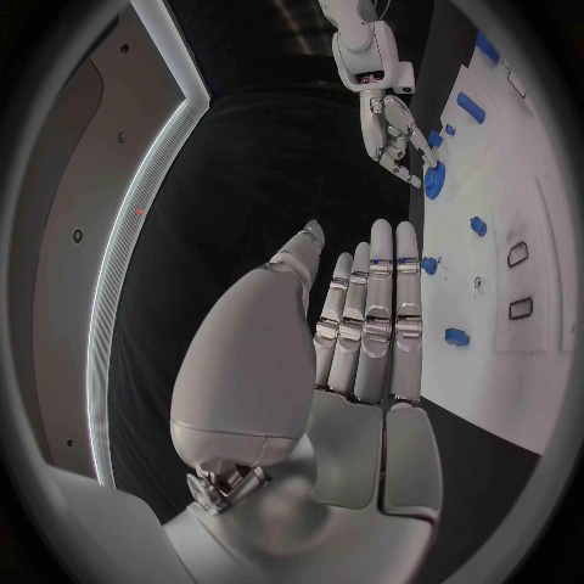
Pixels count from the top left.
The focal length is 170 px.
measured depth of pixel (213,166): 777 mm.
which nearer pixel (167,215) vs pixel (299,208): Pixel (299,208).
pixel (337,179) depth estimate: 607 mm.
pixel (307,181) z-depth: 631 mm.
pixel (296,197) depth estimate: 629 mm.
